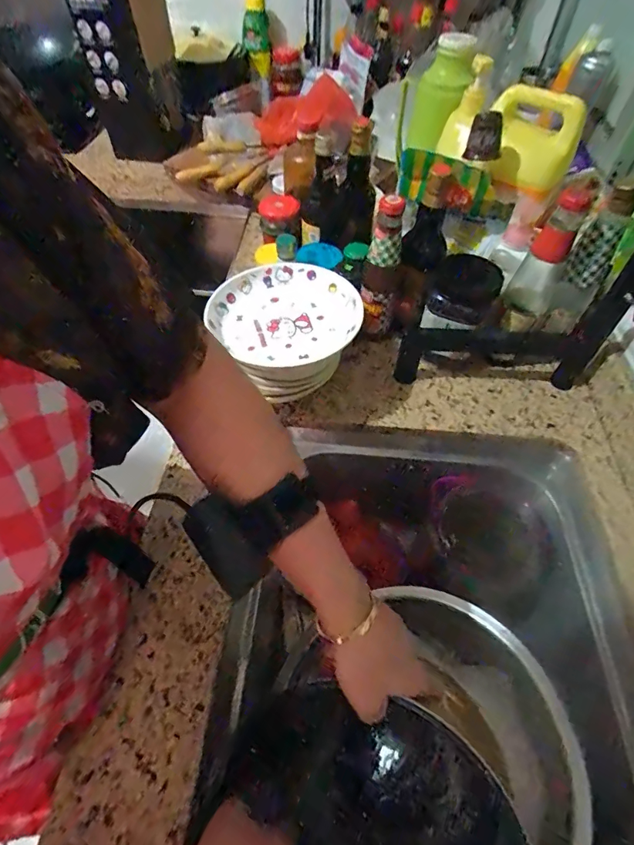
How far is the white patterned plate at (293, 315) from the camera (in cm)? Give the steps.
Endpoints: (204, 315), (363, 315)
Physical size ≈ 21.2 cm
Apparent size = 363 - 204 = 159 px
Focal length ≈ 430 px
Distance from the camera = focal length * physical size / apparent size = 430 * 21.2 / 159 = 57.3 cm
